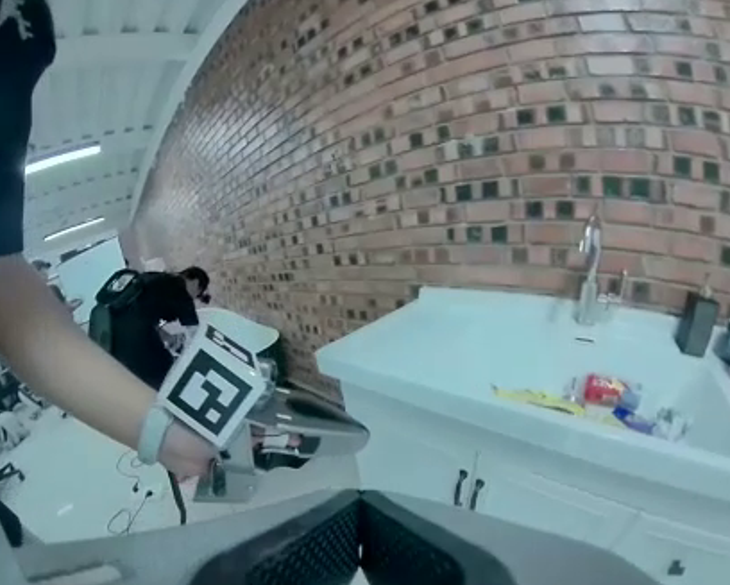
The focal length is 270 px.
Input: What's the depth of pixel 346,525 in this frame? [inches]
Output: 3.0 inches
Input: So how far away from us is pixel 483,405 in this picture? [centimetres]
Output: 33.3 centimetres
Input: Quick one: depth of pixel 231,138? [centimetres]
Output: 148.6 centimetres
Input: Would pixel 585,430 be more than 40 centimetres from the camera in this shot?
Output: no
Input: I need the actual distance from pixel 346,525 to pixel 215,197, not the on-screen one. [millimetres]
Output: 2166 millimetres
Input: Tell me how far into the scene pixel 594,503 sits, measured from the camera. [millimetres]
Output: 261 millimetres
